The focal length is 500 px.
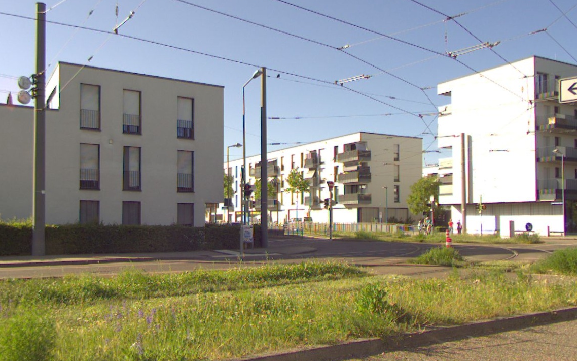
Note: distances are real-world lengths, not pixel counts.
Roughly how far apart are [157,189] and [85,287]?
18483 millimetres

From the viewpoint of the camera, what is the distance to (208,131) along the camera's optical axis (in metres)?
28.9

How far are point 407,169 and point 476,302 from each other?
72311mm

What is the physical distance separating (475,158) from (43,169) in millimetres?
45528

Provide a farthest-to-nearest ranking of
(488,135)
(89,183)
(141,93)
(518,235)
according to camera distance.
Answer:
1. (488,135)
2. (518,235)
3. (141,93)
4. (89,183)

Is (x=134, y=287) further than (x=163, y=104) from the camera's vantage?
No

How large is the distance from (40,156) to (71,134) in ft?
16.6

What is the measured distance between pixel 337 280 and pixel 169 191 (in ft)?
59.6

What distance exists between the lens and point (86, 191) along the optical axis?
2419 cm

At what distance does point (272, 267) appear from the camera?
1158 cm

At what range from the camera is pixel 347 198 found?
72.3 meters

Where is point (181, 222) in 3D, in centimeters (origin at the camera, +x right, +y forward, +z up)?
(-514, 2340, -190)

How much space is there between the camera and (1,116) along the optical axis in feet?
71.9

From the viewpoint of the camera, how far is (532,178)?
51.2m

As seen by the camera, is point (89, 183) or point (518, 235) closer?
point (89, 183)

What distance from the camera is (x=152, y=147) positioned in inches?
1048

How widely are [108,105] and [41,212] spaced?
634cm

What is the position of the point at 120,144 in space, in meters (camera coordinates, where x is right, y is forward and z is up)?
(-8.88, 25.48, 1.86)

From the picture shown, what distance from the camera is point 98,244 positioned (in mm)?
20712

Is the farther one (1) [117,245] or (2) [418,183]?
(2) [418,183]

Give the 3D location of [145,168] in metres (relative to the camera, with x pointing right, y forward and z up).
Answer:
(-7.75, 26.25, 0.65)

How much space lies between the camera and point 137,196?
2599 centimetres

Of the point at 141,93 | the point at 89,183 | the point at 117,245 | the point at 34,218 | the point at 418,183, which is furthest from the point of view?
the point at 418,183
